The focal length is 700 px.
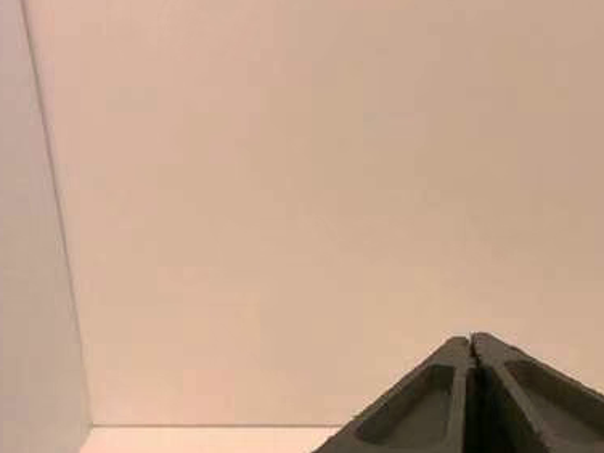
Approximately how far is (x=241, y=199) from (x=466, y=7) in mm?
238

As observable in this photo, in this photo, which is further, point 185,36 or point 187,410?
point 187,410

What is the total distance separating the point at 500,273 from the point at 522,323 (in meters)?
0.054

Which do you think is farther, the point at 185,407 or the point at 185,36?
the point at 185,407

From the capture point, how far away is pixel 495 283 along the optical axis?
58.6 cm

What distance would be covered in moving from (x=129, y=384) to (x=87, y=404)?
0.041 meters

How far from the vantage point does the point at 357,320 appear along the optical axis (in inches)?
24.43

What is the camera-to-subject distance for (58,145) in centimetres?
60.4

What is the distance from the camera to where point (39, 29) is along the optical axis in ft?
1.871

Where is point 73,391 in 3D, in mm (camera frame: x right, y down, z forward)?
(-197, 145, 651)

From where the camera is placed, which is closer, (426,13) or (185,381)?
(426,13)

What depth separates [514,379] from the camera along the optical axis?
0.353 ft

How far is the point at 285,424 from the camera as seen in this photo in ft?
2.207

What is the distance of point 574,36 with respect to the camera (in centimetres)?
50.2

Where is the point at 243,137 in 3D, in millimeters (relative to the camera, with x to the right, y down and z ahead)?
(-44, -71, 576)

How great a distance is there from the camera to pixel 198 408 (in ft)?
2.234

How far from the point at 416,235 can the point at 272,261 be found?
0.127 metres

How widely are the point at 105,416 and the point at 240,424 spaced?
128 mm

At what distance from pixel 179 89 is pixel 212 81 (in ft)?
0.091

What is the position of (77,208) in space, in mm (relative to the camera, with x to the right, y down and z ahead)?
(-183, -15, 624)

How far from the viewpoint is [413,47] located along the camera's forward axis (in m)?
0.525
